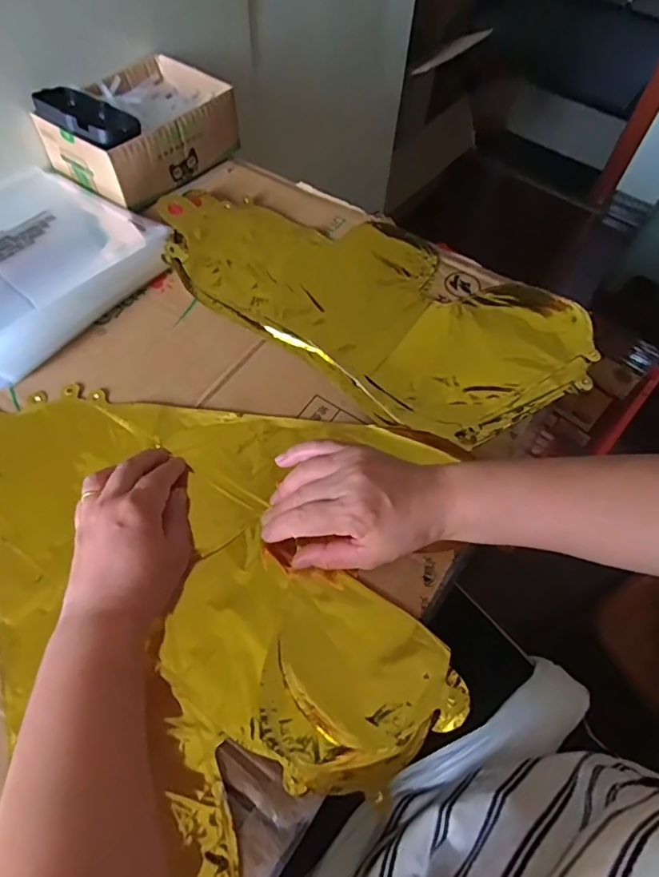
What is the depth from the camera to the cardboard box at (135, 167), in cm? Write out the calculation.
Edges: (56, 172), (232, 88)
Real size across the view: about 22.4 cm
Size in pixels = sqrt((232 - 56)^2 + (172 - 88)^2) = 195 px
Focal length: about 520 px
Distance = focal length * real size / size in pixels = 520 * 22.4 / 195 = 59.7 cm
